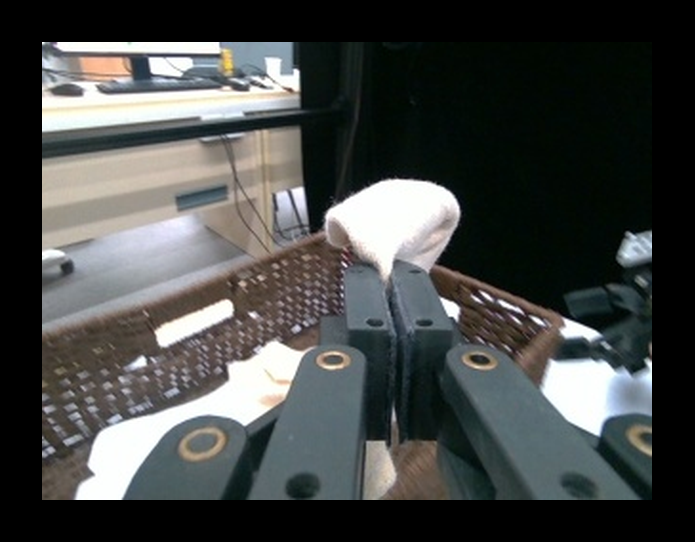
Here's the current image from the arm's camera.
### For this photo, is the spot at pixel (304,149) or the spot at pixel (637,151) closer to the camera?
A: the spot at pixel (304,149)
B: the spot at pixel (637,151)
B

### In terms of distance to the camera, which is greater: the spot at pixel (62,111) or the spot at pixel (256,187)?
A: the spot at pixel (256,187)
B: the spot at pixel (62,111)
A

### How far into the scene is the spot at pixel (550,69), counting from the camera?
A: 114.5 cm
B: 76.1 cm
A

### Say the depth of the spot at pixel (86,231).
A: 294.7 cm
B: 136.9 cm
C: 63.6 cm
B

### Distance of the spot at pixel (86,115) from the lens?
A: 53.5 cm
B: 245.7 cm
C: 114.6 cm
C

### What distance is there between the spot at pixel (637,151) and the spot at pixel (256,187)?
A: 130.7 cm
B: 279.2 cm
A

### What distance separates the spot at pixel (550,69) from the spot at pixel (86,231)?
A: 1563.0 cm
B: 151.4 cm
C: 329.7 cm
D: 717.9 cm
B

